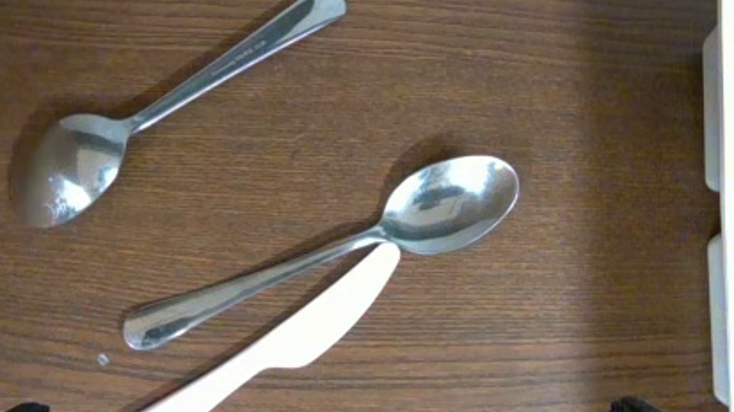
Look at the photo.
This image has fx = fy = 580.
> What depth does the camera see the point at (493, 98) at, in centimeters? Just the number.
29.6
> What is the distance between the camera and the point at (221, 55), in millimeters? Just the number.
285
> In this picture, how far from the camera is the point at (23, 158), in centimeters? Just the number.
26.9
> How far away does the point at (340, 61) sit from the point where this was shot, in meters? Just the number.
0.291
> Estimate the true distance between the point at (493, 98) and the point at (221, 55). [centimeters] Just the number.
13.7
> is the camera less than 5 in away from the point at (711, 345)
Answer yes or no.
no
